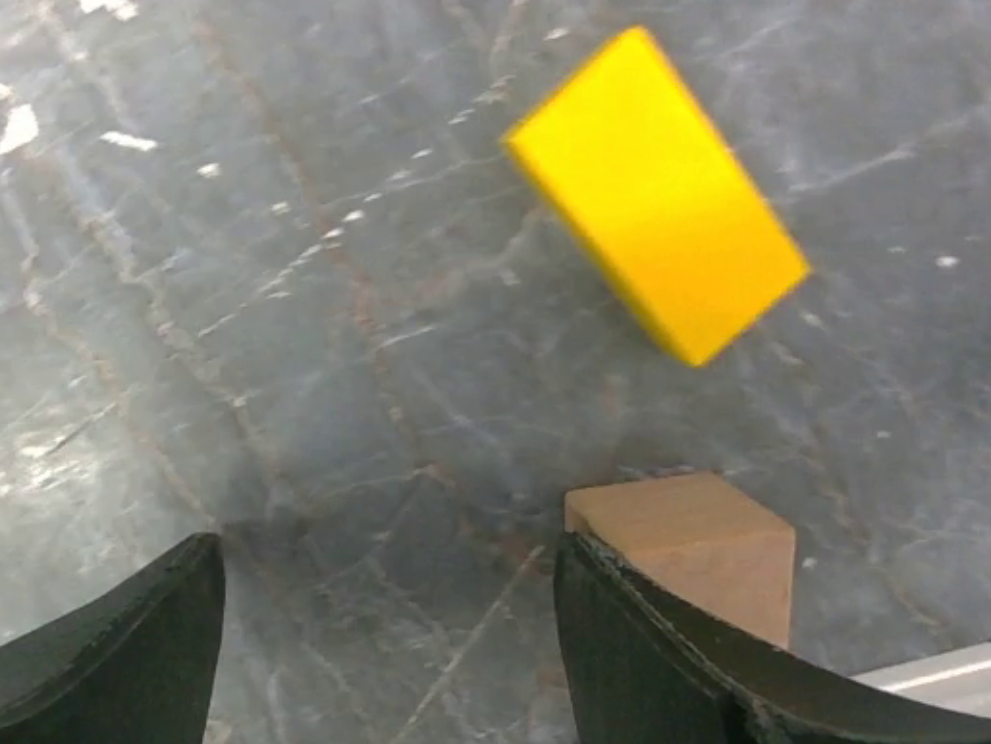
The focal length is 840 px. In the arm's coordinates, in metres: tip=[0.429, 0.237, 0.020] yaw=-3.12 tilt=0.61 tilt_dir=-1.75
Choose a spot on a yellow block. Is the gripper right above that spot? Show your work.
Yellow block: at (619, 149)
Going straight down, the gripper lands at: (381, 529)
Offset right in the image ≈ 0.036 m
Offset up in the image ≈ 0.067 m
Image right, in the arm's axes = (cos(yaw), sin(yaw)) = (cos(-3.12), sin(-3.12)) = (-1.000, -0.022)
Image up, in the arm's axes = (-sin(yaw), cos(yaw)) = (0.022, -1.000)
Move = offset right * image right + offset up * image up = 0.036 * (-1.000, -0.022) + 0.067 * (0.022, -1.000) = (-0.035, -0.068) m
Target = tip + move = (0.429, 0.237) + (-0.035, -0.068) = (0.394, 0.169) m
Length of the move = sqrt((-0.035)^2 + (-0.068)^2) = 0.076 m
Lined up (within 0.02 m)? 0.076 >= 0.02, so no
